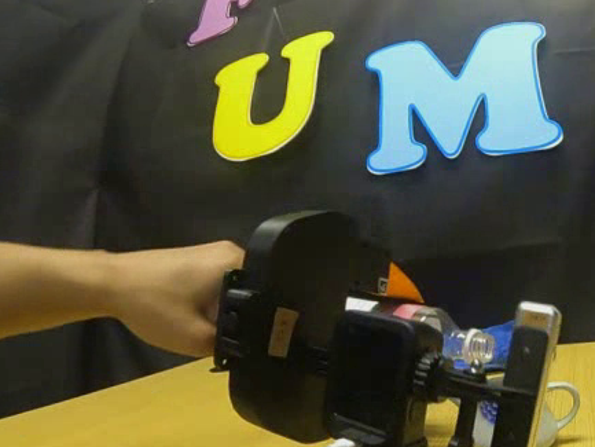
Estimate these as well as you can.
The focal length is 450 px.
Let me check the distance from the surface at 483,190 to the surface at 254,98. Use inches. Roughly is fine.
23 in.
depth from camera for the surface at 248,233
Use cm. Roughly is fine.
95 cm.
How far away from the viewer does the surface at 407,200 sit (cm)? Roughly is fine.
76 cm.
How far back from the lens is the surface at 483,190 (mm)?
688 mm.
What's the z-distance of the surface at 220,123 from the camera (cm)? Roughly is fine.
102 cm.
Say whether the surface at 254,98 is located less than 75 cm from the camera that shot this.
No.
